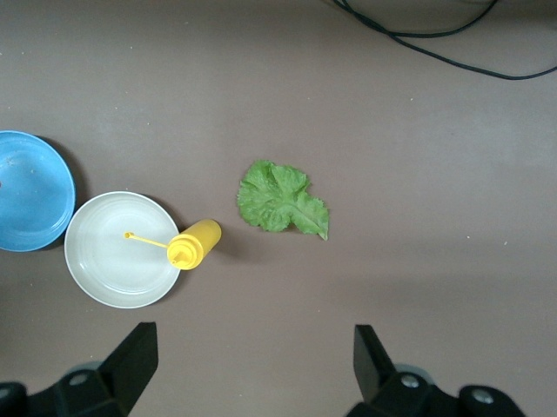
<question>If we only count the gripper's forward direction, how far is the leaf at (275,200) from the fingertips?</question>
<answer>about 0.393 m</answer>
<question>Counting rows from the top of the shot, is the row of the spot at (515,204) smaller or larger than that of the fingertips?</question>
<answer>smaller</answer>
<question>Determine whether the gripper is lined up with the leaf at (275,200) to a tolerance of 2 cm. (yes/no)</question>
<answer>no</answer>
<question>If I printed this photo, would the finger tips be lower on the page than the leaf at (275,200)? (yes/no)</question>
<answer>yes</answer>
